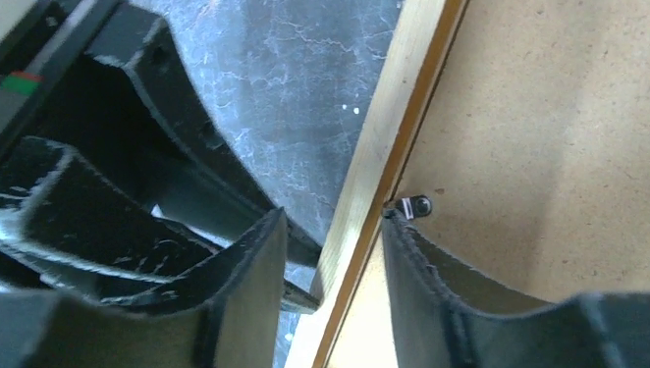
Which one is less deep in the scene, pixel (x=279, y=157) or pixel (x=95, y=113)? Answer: Pixel (x=95, y=113)
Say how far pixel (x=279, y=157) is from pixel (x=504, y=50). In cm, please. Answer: 13.0 cm
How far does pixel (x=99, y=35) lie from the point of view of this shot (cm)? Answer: 10.9 cm
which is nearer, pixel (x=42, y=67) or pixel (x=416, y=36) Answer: Pixel (x=42, y=67)
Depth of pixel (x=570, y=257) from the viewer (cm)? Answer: 11.2 cm
